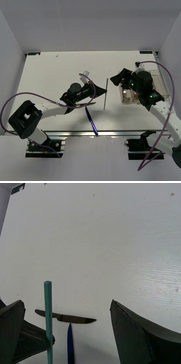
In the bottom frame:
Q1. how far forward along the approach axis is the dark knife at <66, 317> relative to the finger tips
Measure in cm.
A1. 13.1 centimetres.

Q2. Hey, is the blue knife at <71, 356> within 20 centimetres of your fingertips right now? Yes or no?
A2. No.

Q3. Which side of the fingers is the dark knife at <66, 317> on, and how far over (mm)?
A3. 16 millimetres to the left.

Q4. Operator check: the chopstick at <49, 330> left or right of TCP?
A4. Left.

